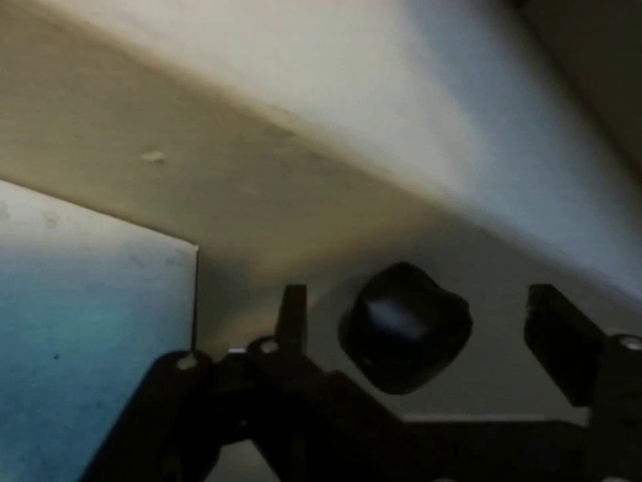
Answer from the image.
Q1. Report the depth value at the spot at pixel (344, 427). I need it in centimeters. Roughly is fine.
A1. Depth: 9 cm.

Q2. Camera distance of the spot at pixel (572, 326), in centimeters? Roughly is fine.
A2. Roughly 13 cm from the viewpoint.

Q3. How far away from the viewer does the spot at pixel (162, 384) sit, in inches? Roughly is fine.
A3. Looks like 4 in.

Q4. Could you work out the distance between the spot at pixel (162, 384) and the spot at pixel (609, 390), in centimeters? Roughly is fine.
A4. Somewhere around 9 cm.

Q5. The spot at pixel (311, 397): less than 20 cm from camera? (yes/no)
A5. yes

